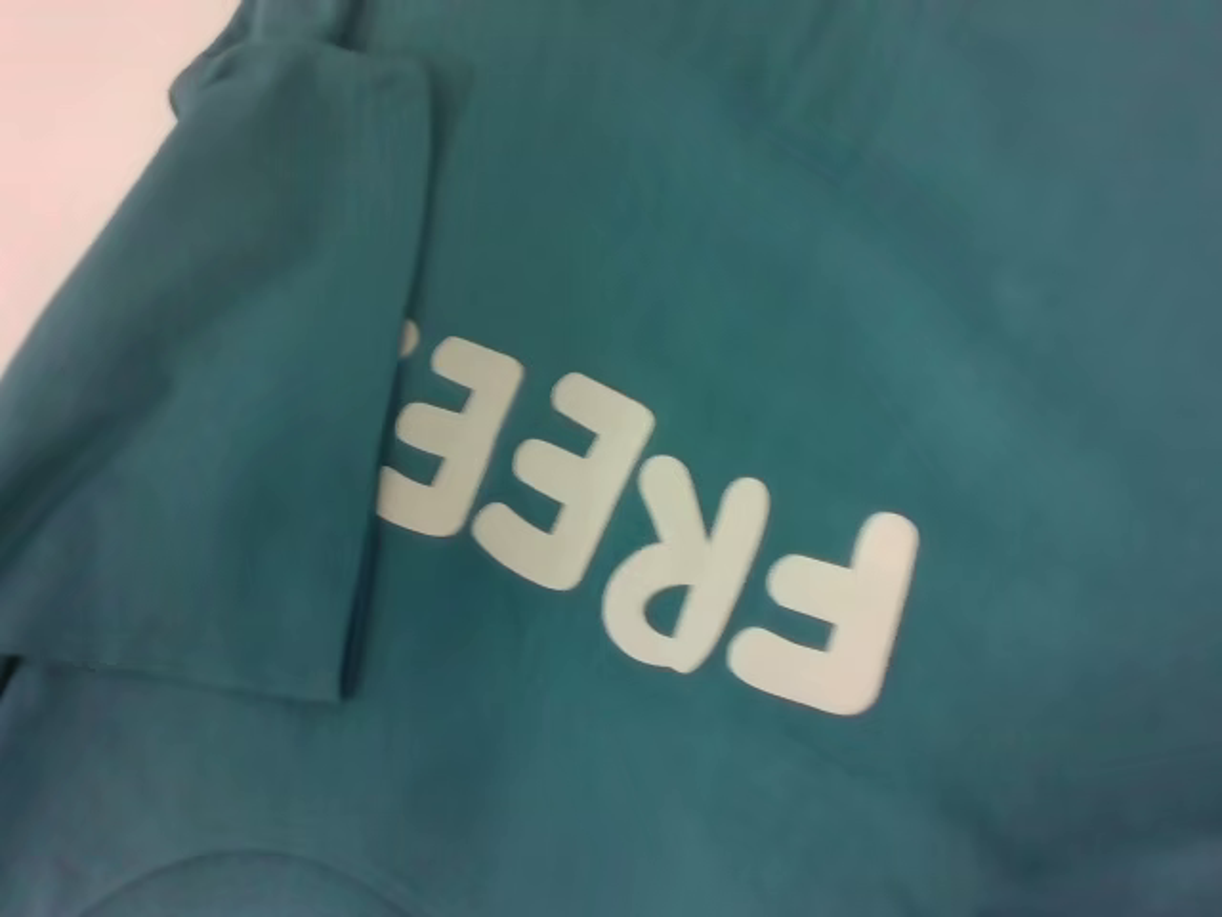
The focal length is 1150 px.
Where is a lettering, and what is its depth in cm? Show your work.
Location: (650, 553)
Edge pixels: (634, 552), (744, 584)
Size in the image = sqrt((744 - 634)**2 + (584 - 552)**2) = 115 px
True size ~ 2.9 cm
Distance from the camera = focal length * true size / size in the image = 1150 * 2.9 / 115 = 29.0 cm
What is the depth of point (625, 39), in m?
0.329
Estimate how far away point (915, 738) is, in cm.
24.8
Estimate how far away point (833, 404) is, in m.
0.276
